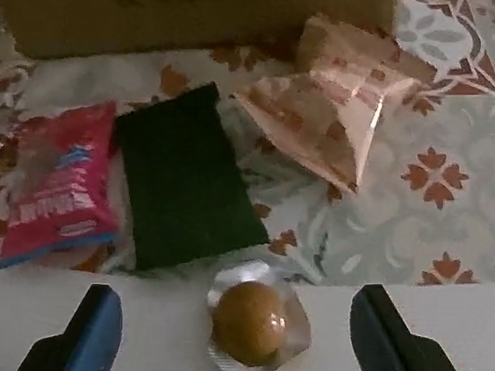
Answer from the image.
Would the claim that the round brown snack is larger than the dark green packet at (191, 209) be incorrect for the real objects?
Yes
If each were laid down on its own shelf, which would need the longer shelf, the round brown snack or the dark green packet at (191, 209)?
The dark green packet
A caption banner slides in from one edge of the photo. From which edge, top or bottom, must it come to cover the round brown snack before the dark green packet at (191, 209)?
Bottom
